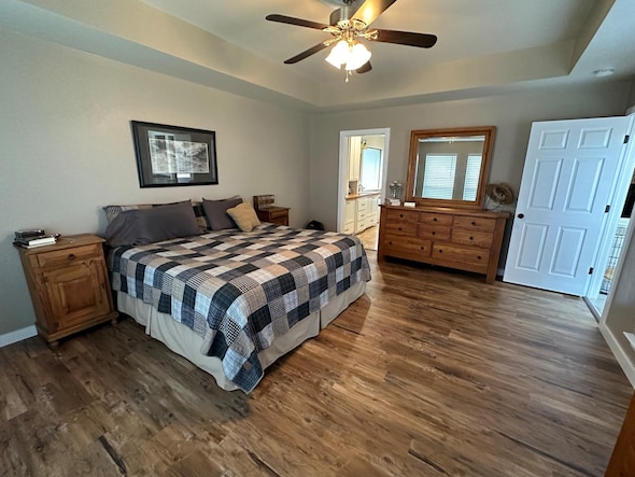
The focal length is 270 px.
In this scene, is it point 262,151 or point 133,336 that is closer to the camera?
point 133,336

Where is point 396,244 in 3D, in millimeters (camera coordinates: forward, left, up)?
(4136, -1204, -93)

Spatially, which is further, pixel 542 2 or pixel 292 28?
pixel 292 28

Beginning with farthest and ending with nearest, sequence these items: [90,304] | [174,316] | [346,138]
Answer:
[346,138] > [90,304] > [174,316]

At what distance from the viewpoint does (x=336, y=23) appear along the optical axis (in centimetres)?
190

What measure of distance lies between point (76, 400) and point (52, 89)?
2392mm

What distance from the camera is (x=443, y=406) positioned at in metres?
1.68

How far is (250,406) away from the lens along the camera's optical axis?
1685 mm

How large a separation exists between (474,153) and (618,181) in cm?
147

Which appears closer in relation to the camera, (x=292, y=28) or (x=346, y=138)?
(x=292, y=28)

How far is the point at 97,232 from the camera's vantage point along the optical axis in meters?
2.70

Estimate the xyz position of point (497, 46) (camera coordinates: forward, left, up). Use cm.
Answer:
(281, -187, 199)

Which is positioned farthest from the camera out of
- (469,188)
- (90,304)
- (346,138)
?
(346,138)

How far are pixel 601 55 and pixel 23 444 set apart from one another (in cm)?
474

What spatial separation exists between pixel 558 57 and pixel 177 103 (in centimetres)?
400

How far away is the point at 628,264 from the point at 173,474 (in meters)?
3.51

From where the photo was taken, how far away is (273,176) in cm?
451

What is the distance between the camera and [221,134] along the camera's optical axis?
11.9 feet

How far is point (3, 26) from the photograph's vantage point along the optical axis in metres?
2.03

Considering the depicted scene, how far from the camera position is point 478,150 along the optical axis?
3.70m

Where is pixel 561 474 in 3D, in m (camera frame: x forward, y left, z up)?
(1.31, -1.17, -1.13)

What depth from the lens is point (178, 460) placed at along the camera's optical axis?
138cm

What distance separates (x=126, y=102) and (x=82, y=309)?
1972 millimetres
